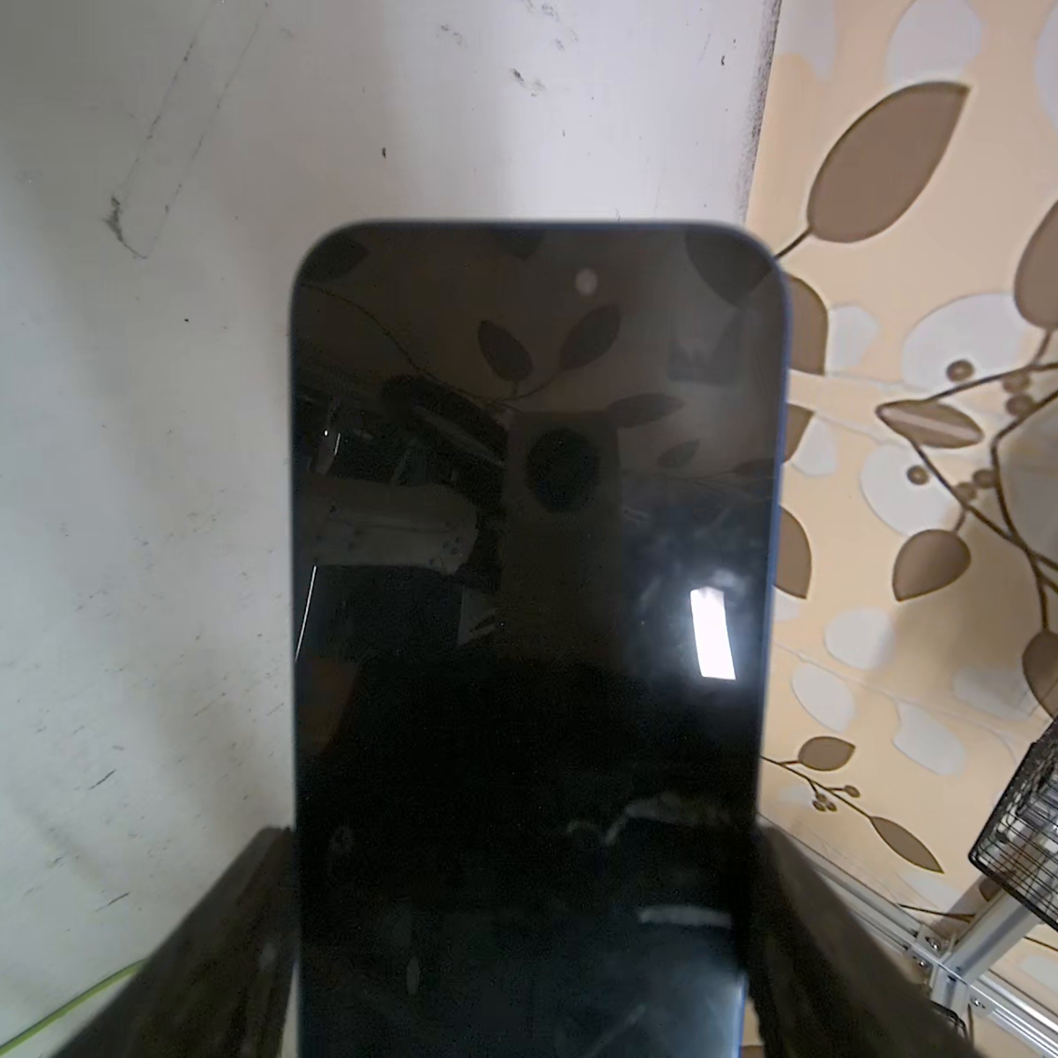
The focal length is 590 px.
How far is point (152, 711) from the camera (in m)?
0.224
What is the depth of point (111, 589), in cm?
19.7
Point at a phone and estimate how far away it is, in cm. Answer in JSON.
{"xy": [544, 376], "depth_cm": 8.1}
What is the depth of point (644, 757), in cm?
8.7
